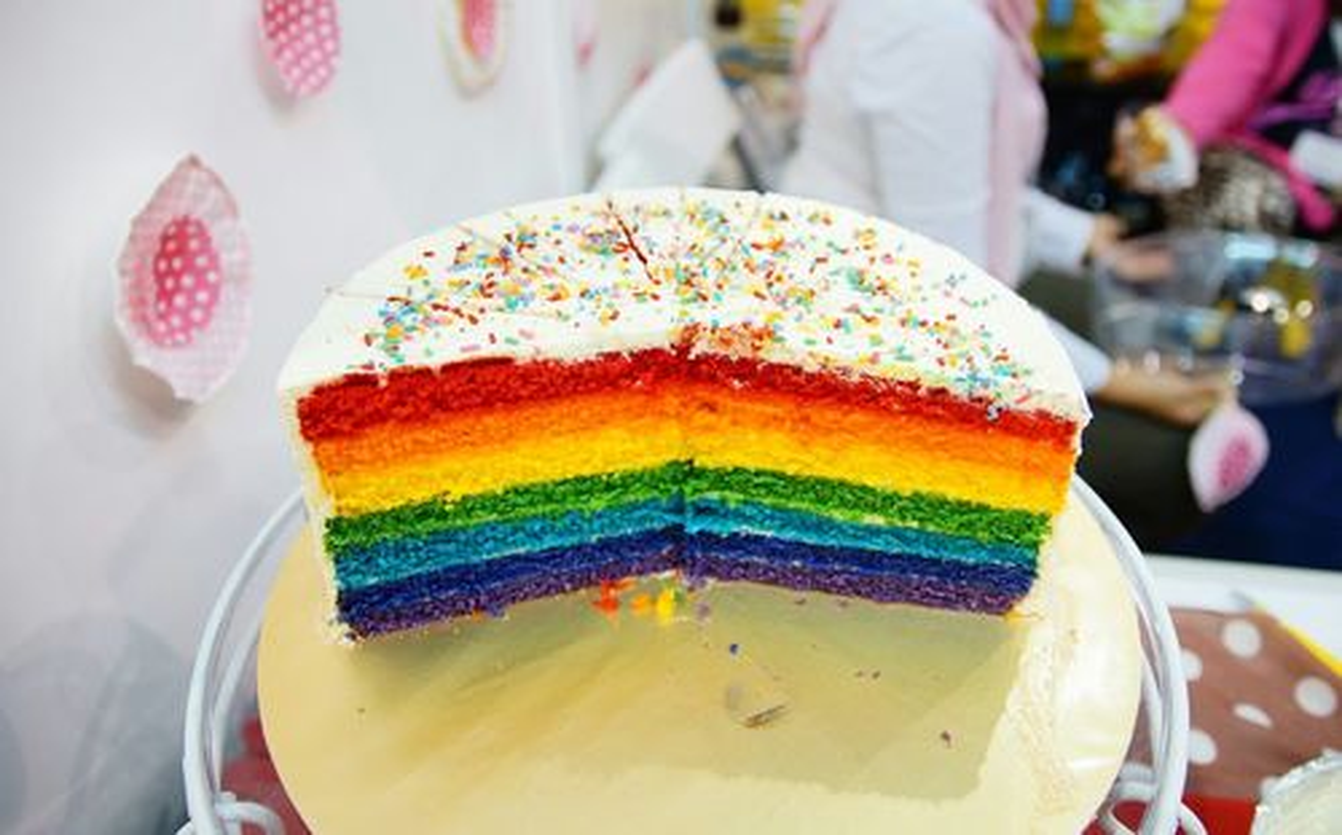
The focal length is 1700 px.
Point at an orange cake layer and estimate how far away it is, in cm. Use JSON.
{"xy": [688, 436], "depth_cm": 50.4}
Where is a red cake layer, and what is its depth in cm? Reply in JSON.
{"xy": [632, 371], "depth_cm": 48.7}
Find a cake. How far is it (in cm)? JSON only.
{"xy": [675, 414], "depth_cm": 49.8}
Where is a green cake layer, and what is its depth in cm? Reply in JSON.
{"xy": [691, 489], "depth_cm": 51.4}
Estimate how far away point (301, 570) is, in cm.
50.2
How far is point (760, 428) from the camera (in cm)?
49.8
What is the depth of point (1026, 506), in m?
0.49
